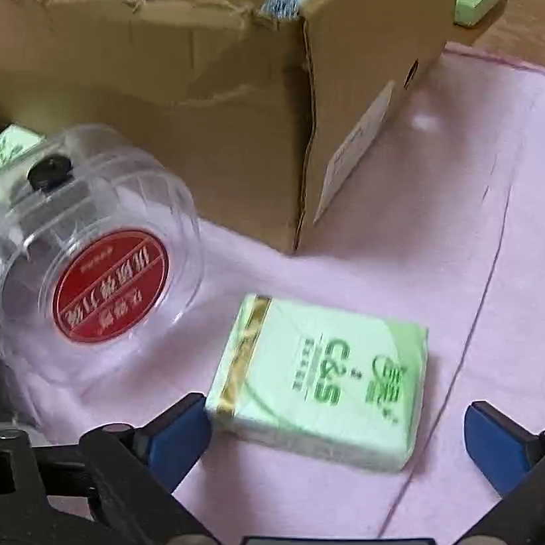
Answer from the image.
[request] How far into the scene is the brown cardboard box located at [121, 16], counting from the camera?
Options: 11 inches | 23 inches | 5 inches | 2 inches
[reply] 5 inches
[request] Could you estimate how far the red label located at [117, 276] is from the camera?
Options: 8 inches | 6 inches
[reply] 6 inches
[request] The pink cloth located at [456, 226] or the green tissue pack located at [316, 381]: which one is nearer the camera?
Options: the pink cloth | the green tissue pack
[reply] the green tissue pack
